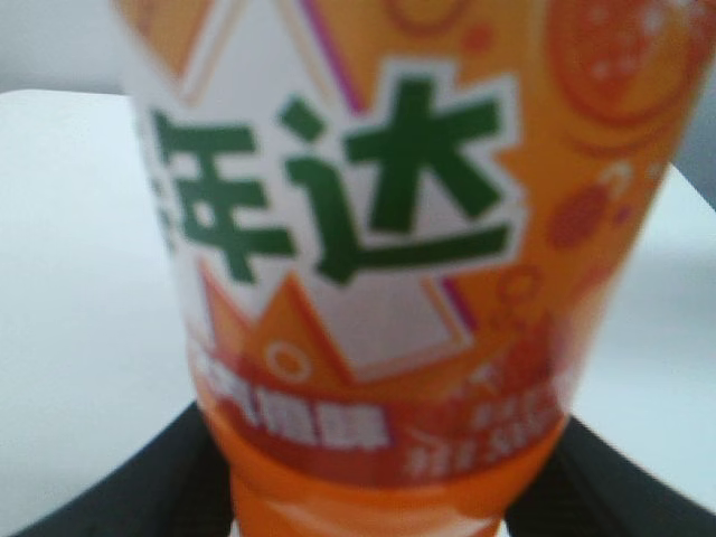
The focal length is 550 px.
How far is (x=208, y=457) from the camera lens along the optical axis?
0.303 feet

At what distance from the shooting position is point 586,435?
0.294 feet

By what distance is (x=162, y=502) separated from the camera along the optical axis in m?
0.074

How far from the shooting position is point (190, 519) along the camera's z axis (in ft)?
0.277

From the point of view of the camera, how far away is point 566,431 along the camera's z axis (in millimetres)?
90

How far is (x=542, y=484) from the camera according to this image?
3.53 inches

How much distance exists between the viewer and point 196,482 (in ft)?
0.284

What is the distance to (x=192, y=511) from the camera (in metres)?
0.086

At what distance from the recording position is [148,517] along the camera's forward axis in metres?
0.070
